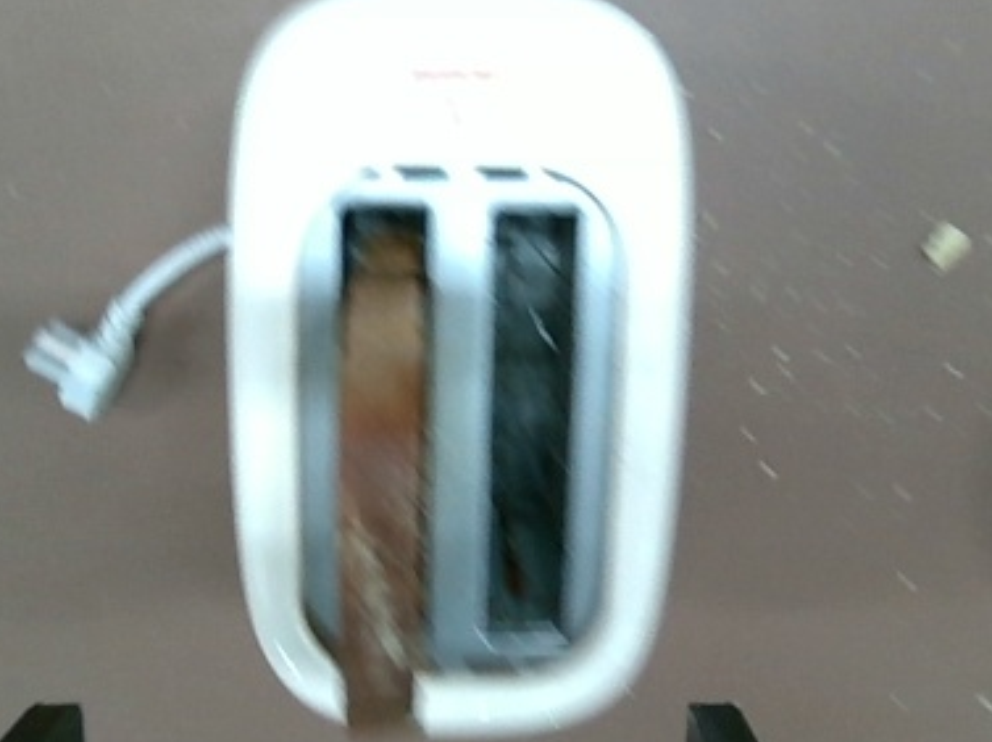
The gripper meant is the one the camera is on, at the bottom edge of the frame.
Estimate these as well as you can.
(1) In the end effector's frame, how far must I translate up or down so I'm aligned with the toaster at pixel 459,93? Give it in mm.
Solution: It's 117 mm up in the gripper's frame.
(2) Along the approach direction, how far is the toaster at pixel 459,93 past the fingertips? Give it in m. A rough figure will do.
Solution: That'd be 0.11 m.
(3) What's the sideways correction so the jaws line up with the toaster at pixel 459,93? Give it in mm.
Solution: I'd say 12 mm right.
